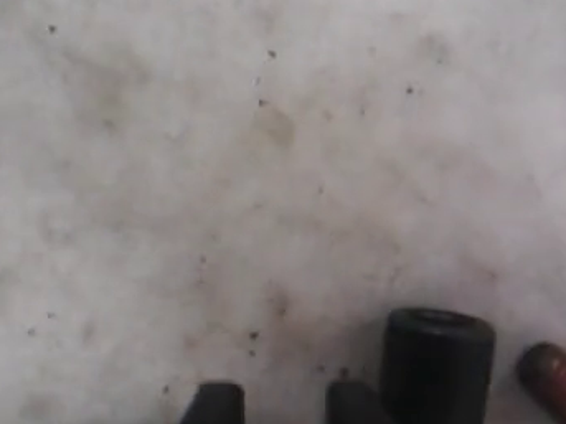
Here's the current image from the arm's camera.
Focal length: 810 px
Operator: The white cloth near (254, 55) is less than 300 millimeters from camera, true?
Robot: Yes
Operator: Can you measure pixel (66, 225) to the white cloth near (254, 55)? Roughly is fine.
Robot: ~41 millimeters
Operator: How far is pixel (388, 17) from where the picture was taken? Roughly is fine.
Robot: ~135 millimeters
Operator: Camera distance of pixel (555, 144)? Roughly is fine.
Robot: ~141 millimeters
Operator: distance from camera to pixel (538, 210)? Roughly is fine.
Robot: ~142 millimeters
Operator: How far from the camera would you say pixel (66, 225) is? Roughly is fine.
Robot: ~131 millimeters
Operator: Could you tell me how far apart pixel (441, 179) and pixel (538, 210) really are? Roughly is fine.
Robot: ~19 millimeters
